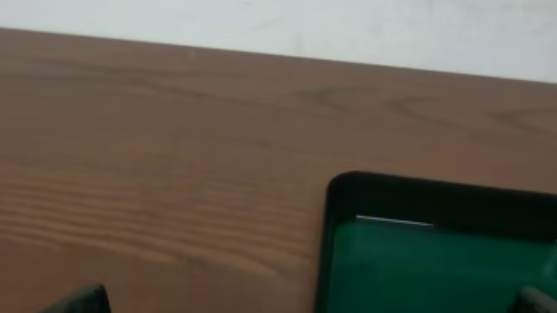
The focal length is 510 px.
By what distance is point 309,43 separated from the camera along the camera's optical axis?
0.60 meters

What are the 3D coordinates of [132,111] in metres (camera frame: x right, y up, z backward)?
(-0.140, 0.043, -0.497)

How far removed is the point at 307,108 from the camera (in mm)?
518

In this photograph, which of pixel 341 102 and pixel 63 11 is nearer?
pixel 341 102

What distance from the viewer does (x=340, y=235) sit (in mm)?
356

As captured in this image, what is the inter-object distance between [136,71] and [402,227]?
352 millimetres

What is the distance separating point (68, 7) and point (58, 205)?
13.44 inches

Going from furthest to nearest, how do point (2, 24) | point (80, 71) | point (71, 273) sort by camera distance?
point (2, 24) → point (80, 71) → point (71, 273)

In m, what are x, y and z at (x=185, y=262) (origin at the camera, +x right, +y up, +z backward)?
(-0.060, -0.068, -0.337)

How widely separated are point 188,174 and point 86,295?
330 mm

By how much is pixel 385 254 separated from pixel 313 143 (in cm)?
15.1

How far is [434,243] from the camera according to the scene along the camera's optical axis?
1.152 feet

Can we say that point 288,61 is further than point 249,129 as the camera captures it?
Yes

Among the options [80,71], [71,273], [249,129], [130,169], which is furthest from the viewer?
[80,71]

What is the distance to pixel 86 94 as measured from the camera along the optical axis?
1.705 feet

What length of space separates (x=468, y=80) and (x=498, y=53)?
0.151ft

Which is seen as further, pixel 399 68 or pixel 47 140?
pixel 399 68

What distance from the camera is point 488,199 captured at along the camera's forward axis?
34.9 cm

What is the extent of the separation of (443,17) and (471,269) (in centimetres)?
33.4

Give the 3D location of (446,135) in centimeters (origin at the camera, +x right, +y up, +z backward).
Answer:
(16.3, 2.1, -48.3)

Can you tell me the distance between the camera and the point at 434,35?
57.7 centimetres

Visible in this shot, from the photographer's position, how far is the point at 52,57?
23.20 inches

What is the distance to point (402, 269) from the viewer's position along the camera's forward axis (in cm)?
33.1
